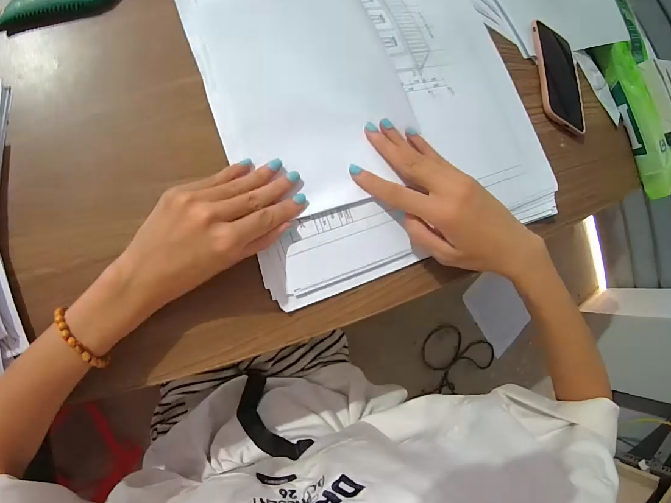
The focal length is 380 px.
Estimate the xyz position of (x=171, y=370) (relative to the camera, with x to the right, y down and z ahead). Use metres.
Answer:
(-0.121, 0.091, 0.254)

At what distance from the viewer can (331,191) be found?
0.940 ft

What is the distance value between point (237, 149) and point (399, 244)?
5.83 inches

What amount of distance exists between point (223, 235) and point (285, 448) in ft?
0.847

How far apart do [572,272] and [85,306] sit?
5.704 ft

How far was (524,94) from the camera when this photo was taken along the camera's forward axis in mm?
368

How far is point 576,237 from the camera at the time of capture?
1.402m

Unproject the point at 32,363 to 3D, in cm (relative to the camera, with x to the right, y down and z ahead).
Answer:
(-19.3, 7.6, 17.8)

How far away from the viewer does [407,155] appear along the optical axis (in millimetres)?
293

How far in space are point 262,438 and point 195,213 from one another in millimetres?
266

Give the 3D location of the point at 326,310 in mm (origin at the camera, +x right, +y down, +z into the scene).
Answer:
(-6, 45, 287)

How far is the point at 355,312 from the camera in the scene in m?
0.296

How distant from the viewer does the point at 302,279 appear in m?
0.279

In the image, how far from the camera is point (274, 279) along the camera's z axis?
0.899ft

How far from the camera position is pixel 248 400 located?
1.373ft

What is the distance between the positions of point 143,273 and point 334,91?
7.97 inches

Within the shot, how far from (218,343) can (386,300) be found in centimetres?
13.6

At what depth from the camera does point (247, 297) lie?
10.62 inches
